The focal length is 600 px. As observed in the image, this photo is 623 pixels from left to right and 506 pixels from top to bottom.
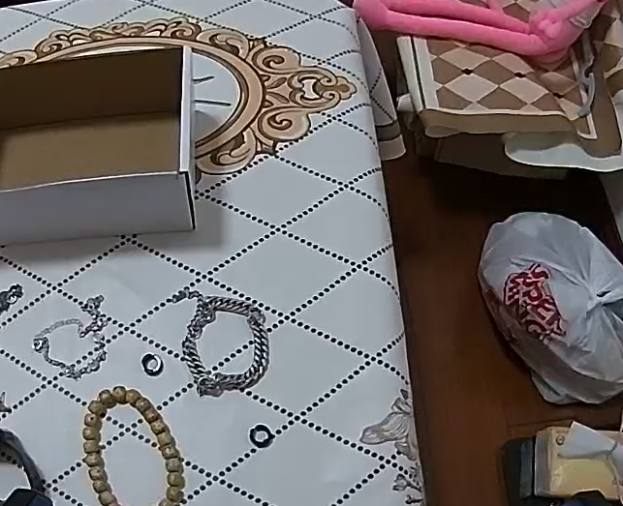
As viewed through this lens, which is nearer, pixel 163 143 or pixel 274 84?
pixel 163 143

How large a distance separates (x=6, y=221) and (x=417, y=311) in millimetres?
647

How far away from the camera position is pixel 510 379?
33.43 inches

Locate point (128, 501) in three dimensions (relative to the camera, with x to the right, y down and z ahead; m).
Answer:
(-0.111, 0.148, 0.325)

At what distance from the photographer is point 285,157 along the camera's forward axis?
1.499 ft

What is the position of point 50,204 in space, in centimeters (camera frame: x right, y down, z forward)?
(-16.8, -3.5, 36.3)

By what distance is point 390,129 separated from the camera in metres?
0.68

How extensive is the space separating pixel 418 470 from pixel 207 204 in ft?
0.78

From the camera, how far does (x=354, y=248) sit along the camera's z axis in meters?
0.42

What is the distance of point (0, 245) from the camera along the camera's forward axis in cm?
40.0

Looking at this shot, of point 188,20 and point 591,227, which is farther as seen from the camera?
point 591,227

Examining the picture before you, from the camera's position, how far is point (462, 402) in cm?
82.9

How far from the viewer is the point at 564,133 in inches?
31.91

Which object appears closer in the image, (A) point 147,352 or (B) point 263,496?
(B) point 263,496

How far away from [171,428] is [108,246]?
139 millimetres

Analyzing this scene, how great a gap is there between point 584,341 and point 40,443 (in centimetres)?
65.4

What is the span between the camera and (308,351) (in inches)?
15.08

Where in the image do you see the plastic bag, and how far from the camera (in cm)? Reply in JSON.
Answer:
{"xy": [568, 312], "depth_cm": 71.0}
